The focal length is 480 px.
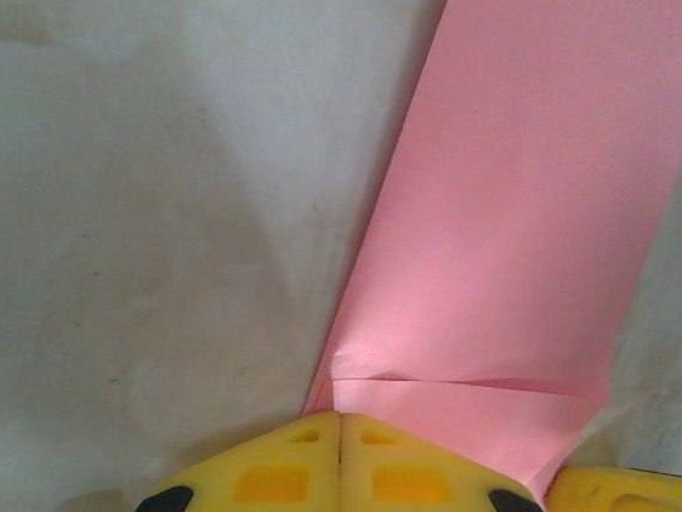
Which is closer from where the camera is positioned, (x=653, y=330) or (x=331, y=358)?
(x=331, y=358)

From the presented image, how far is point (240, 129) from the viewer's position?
2.83 inches

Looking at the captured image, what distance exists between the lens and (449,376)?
0.350 ft

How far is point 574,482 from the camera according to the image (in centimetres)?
14.0

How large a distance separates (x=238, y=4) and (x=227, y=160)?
0.022m

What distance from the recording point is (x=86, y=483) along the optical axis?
0.237 ft

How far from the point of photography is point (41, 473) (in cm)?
6.8

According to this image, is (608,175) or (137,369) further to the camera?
(608,175)

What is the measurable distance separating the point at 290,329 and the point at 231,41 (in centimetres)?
4.7

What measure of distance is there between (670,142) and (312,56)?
0.363ft

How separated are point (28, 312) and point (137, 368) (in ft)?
0.056

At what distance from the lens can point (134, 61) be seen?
63mm

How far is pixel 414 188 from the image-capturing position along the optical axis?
0.296 ft

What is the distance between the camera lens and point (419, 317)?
0.098 meters

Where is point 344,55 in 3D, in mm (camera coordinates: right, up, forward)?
(0, 32, 78)

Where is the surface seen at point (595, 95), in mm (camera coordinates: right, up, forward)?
(59, 37, 111)

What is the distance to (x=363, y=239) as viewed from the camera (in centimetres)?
8.7

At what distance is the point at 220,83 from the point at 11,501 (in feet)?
0.222

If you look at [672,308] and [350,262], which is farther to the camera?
[672,308]

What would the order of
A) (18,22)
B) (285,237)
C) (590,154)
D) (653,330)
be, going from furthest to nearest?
(653,330)
(590,154)
(285,237)
(18,22)

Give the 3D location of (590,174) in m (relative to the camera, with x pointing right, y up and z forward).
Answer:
(0.060, 0.020, 0.116)

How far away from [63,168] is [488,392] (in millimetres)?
100

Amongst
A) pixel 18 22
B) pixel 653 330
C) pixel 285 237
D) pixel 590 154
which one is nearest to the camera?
pixel 18 22
